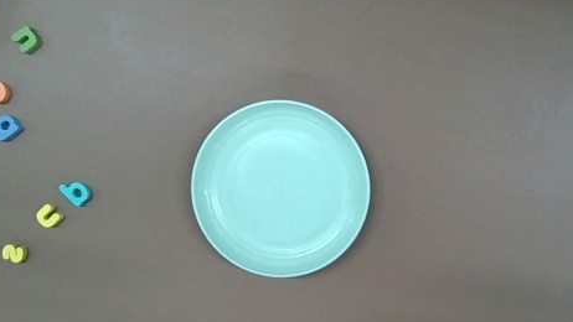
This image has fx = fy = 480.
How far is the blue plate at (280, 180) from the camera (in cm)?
53.4
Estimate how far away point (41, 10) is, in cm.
54.5
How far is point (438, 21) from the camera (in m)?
0.534
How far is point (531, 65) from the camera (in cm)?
53.6
